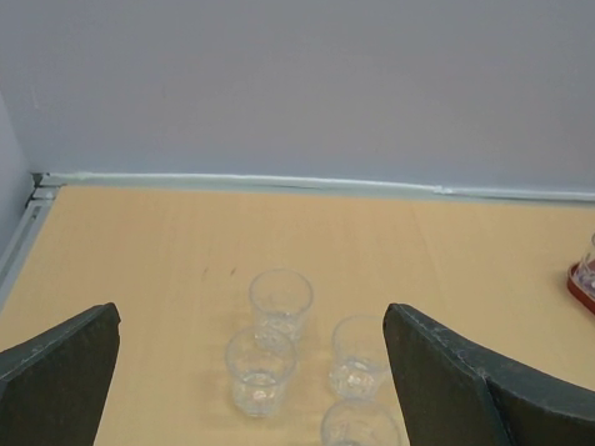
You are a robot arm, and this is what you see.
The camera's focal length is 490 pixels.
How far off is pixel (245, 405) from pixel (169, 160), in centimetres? Close to 39.0 centimetres.
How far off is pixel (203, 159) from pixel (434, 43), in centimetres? Close to 33.8 centimetres.
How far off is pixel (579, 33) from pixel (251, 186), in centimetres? Close to 44.9 centimetres.
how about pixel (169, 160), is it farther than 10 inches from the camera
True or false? True
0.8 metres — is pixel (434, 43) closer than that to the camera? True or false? True
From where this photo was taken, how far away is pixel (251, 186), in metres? Approximately 0.713 metres.
